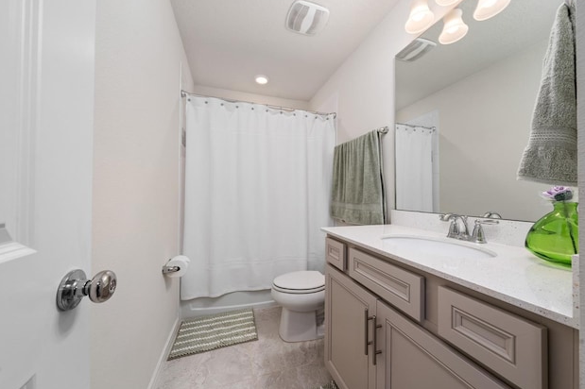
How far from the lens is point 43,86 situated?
0.29m

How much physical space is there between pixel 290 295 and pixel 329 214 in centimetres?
89

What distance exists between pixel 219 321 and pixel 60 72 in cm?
186

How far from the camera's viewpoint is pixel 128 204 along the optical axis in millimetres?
805

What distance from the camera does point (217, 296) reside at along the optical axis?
181cm

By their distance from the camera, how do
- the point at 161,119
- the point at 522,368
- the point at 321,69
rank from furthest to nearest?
the point at 321,69
the point at 161,119
the point at 522,368

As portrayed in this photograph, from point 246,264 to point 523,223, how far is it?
1.77 meters

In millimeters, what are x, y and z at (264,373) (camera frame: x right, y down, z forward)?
(-166, 1041, 1227)

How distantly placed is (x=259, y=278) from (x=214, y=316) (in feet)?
1.55

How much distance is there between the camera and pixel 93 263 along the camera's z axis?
1.95ft

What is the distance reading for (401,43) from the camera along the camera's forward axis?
1320 millimetres

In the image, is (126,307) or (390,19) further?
(390,19)

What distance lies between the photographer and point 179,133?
162 cm

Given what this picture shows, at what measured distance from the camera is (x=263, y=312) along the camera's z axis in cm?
185

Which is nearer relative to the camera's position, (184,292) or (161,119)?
(161,119)

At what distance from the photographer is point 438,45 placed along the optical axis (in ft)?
3.70

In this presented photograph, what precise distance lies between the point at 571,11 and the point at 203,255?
2123 millimetres

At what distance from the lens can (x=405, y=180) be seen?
1.33 meters

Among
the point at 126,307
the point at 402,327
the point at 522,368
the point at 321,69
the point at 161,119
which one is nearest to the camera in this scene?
the point at 522,368

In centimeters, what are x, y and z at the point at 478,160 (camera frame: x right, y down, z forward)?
(85, -16, 96)

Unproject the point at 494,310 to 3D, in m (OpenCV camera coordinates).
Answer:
(0.43, 0.25, 0.45)

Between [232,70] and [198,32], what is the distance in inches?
19.4

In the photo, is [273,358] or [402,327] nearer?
[402,327]
